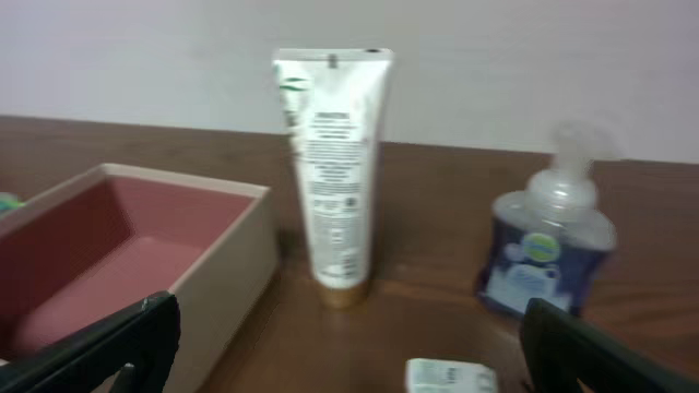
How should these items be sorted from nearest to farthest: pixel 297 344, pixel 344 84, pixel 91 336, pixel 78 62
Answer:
pixel 91 336
pixel 344 84
pixel 297 344
pixel 78 62

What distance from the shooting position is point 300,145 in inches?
9.75

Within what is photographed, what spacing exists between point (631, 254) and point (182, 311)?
1.382 feet

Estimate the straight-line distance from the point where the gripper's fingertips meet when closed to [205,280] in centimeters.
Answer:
17.2

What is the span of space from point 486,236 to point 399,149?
0.241m

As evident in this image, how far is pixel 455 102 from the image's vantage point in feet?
1.786

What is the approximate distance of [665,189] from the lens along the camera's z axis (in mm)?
467

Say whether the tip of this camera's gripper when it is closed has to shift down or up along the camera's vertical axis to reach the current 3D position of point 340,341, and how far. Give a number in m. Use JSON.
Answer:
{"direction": "down", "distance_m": 0.083}

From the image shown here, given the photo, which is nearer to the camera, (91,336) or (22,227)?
(91,336)

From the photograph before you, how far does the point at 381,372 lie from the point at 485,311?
0.109 meters

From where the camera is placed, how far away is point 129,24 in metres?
0.600

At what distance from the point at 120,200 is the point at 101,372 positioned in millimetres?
359

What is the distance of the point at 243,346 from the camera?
0.280 metres

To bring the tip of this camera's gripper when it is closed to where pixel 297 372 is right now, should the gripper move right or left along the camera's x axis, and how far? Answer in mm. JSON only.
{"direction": "left", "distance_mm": 36}

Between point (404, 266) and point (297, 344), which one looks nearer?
point (297, 344)

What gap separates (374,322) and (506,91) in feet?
1.318

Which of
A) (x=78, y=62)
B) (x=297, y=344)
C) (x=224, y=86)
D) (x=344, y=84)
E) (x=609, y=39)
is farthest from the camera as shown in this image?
(x=78, y=62)

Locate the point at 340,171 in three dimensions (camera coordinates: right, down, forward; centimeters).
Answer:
(-0.4, -1.6, 24.9)

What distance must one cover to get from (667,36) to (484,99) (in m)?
0.223

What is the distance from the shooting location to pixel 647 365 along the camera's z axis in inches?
2.40

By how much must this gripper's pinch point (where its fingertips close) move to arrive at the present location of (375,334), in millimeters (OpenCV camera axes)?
(24, 79, 193)

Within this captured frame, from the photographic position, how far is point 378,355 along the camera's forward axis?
0.892 feet

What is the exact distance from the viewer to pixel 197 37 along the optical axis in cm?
58.5

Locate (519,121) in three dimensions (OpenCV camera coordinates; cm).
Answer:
(26.4, -11.2, 53.8)

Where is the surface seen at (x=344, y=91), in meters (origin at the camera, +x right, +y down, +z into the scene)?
(-0.001, -0.067, 0.228)

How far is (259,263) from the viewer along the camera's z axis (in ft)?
1.021

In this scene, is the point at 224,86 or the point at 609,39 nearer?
the point at 609,39
